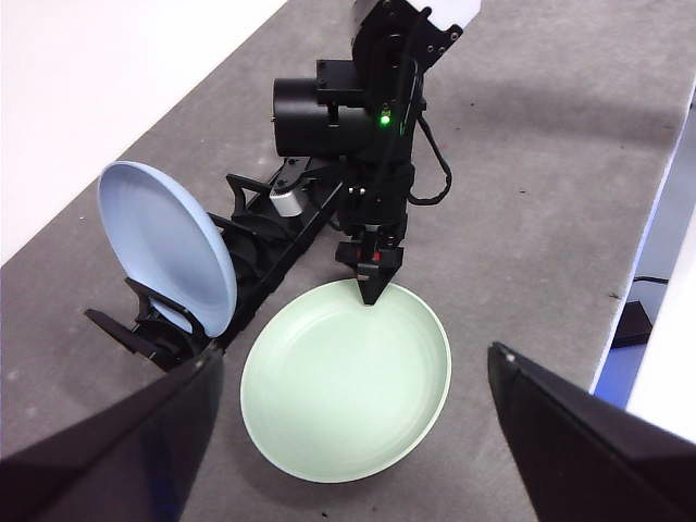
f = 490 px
Which horizontal and vertical shift centers the end effector on the green plate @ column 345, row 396?
Left 1.1 cm, down 20.9 cm

How far is the rack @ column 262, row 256 from my fingertips?
~43.9 cm

How far does the hand have to reach forward to get level with the green plate?
~27.5 cm

